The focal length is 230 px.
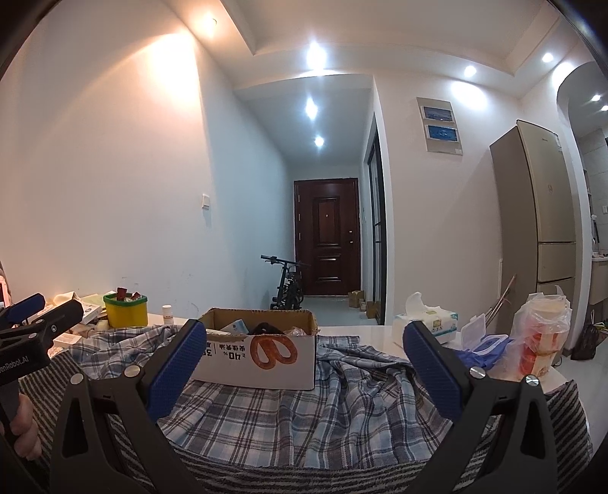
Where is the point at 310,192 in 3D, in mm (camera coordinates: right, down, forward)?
(136, -1152, 4287)

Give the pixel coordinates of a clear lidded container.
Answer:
[485, 338]

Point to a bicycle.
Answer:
(287, 285)

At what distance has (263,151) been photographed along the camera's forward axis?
2643 mm

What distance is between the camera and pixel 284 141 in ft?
10.22

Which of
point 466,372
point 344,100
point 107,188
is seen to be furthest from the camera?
point 344,100

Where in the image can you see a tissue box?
(426,323)

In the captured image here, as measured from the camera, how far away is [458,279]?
142.0 centimetres

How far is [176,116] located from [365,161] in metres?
2.75

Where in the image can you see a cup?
(540, 334)

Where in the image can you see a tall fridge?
(540, 228)

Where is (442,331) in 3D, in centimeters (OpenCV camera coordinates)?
(29.7, 16.5, 41.6)

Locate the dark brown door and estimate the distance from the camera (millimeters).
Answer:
[327,238], 4266 millimeters

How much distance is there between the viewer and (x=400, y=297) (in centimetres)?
150.2

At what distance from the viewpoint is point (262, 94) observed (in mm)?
1831

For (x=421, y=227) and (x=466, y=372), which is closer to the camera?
(x=466, y=372)

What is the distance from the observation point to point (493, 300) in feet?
4.46

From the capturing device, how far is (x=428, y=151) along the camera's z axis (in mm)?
1426

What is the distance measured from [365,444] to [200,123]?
1751 mm

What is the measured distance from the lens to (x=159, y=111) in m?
0.90

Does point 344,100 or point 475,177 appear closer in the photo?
point 475,177

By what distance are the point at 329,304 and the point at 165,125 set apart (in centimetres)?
330.0

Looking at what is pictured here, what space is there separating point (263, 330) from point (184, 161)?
1267 mm
